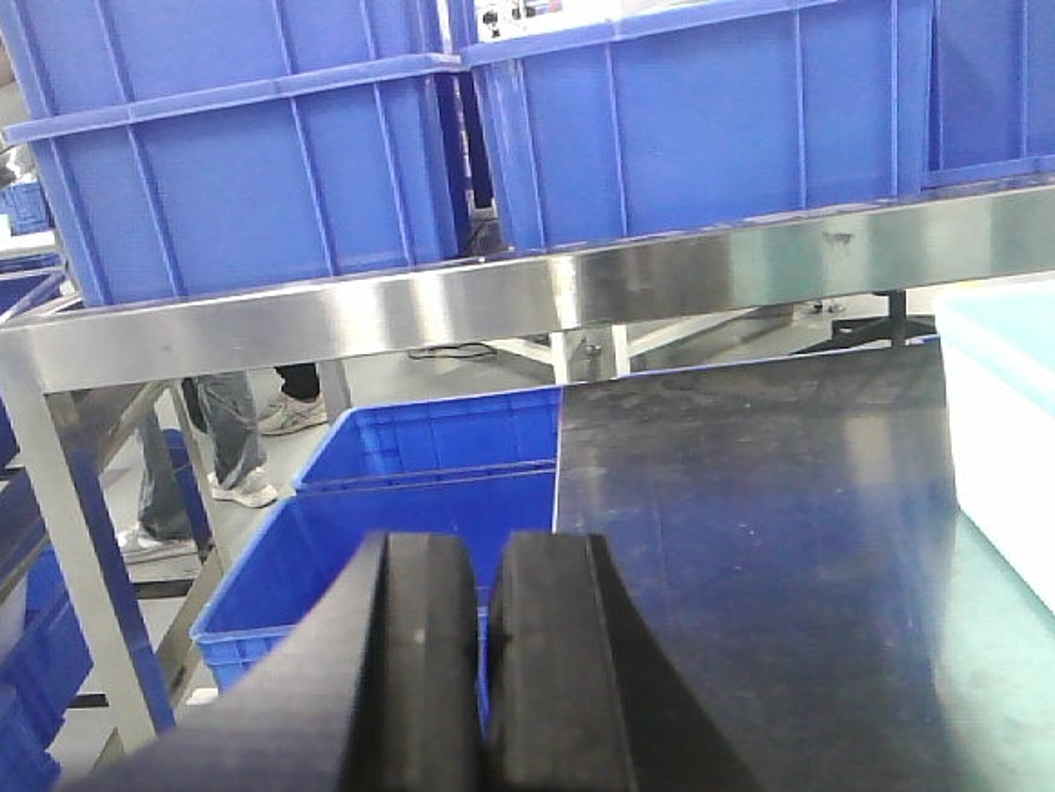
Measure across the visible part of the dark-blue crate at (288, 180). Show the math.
True size ≈ 32.0 cm
Edges: (57, 218), (448, 155)
Size in pixels = √((448 - 57)² + (218 - 155)²) = 396 px
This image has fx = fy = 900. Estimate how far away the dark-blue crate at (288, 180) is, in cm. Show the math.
Distance = focal length · true size / size in pixels = 900 · 32.0 / 396 = 72.7 cm
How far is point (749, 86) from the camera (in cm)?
67.1
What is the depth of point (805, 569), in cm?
40.9
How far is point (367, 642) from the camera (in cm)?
8.9
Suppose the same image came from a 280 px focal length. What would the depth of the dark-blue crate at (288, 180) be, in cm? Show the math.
Distance = focal length · true size / size in pixels = 280 · 32.0 / 396 = 22.6 cm
